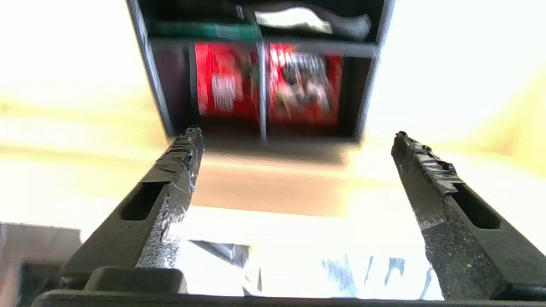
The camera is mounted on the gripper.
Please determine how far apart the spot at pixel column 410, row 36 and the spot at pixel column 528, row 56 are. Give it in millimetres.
The distance of the spot at pixel column 410, row 36 from the spot at pixel column 528, row 56 is about 106 millimeters.
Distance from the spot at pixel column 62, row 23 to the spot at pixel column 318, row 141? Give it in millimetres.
The spot at pixel column 318, row 141 and the spot at pixel column 62, row 23 sit about 246 millimeters from each other.
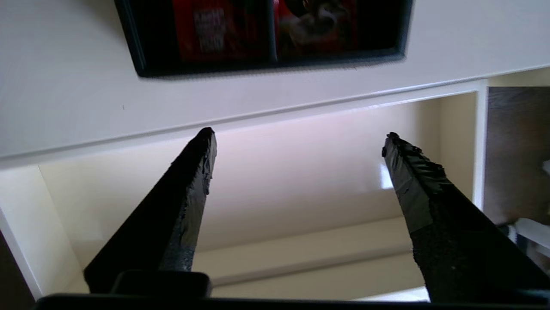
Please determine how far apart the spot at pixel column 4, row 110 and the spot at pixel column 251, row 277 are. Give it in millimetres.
The distance of the spot at pixel column 4, row 110 from the spot at pixel column 251, row 277 is about 287 millimeters.
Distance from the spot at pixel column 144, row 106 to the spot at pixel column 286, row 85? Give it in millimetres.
The spot at pixel column 286, row 85 and the spot at pixel column 144, row 106 sit about 111 millimeters from each other.
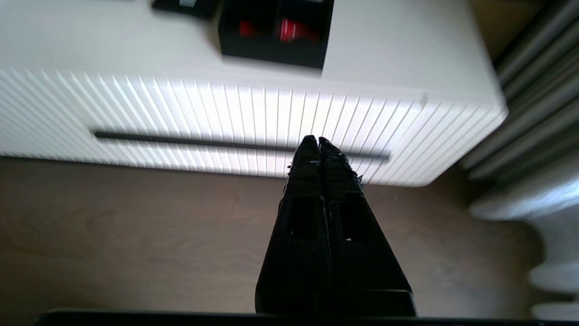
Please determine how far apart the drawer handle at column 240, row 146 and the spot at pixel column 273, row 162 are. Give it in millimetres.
The distance of the drawer handle at column 240, row 146 from the spot at pixel column 273, row 162 is about 96 millimeters.
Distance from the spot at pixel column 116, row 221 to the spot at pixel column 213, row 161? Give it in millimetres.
The spot at pixel column 213, row 161 and the spot at pixel column 116, row 221 sit about 334 millimeters from each other.
